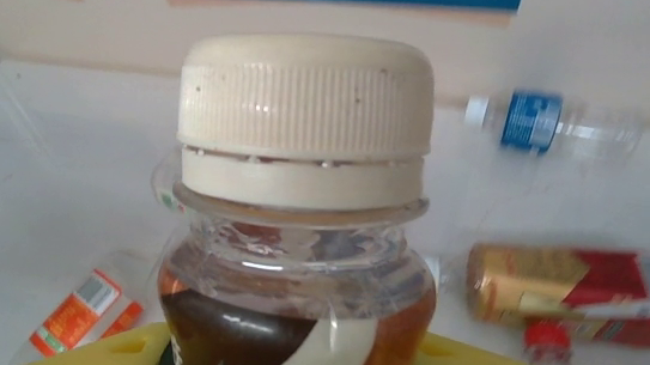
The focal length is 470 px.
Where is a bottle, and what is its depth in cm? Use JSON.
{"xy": [532, 121], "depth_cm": 47.4}
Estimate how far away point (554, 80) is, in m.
0.517
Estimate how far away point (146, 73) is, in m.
0.705
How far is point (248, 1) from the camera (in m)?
0.565
